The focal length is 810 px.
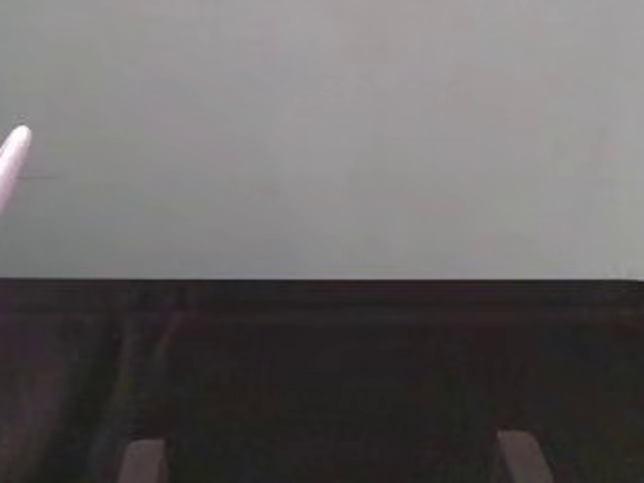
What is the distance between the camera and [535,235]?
0.857 meters

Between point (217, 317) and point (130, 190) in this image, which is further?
point (130, 190)

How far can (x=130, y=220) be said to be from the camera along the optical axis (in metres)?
0.841

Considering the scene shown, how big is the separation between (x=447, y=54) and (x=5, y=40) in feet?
1.401

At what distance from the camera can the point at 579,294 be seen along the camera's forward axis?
1.666 ft

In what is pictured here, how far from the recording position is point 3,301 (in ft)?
1.596

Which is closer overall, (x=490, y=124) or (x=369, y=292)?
(x=369, y=292)

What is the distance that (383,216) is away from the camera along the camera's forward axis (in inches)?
33.24

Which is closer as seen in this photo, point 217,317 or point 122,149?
point 217,317

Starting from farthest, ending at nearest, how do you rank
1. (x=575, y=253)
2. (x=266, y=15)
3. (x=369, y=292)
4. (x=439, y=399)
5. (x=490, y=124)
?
(x=575, y=253) → (x=490, y=124) → (x=266, y=15) → (x=369, y=292) → (x=439, y=399)

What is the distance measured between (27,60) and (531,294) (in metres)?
0.530

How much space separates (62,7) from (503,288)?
0.493 meters

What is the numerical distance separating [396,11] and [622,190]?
298 millimetres

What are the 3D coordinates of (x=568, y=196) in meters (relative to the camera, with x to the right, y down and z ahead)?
(0.250, -0.047, 0.837)

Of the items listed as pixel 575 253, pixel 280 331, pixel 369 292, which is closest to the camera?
pixel 280 331

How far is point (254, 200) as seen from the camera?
2.733 ft

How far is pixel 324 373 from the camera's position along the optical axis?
0.437 metres

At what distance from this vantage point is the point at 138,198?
32.66 inches

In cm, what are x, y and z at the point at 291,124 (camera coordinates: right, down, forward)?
(-3.1, -11.7, 79.6)

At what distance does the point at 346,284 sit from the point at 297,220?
13.44 inches

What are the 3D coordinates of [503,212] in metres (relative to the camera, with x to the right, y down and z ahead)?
(0.185, -0.031, 0.844)

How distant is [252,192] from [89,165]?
0.552ft

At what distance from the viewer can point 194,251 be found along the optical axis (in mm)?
858
